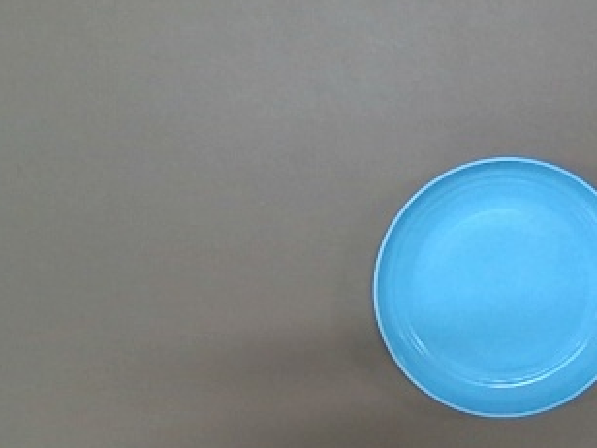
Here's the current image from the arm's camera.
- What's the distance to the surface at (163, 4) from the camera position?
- Estimated at 23.0 inches.
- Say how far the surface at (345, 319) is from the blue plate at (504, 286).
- My estimate is 5.0 inches.
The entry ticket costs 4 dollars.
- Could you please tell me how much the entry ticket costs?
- 4 dollars.
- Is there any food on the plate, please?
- No, there is no food on it.
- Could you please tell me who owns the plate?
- Sorry, the photo can't show that.
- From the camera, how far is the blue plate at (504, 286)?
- Somewhere near 22.1 inches.
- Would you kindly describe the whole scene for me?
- A round, bright blue plate sits on a plain grey-brown surface. It is on the right side of the view and is slightly cut off by the edge. The rest of the surface is bare.
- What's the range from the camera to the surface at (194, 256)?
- Somewhere near 23.5 inches.
